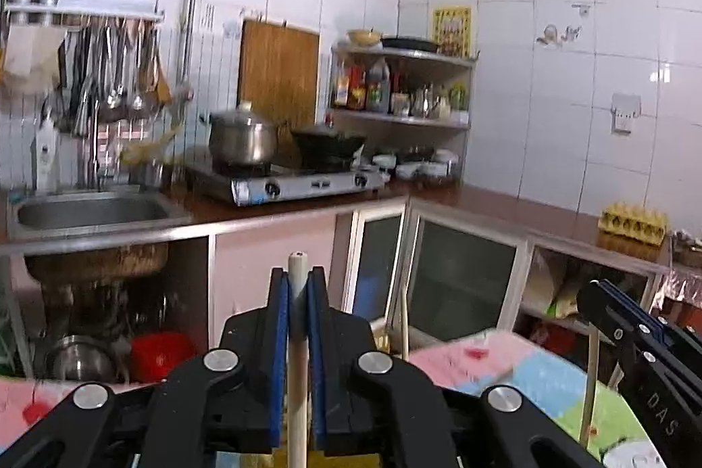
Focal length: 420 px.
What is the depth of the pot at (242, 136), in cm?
141.4
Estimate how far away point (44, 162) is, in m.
1.23
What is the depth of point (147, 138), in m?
1.49
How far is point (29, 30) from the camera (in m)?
1.03
